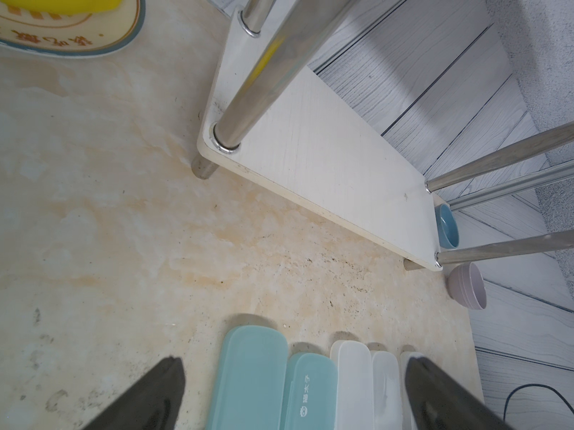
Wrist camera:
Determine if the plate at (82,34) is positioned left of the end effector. Yes
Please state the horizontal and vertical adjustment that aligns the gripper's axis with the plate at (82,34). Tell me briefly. The gripper should go 185 millimeters left and 136 millimeters up.
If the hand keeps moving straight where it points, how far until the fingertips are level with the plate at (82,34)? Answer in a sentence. Measured along the approach axis, the fingertips are short of the plate at (82,34) by 205 millimeters.
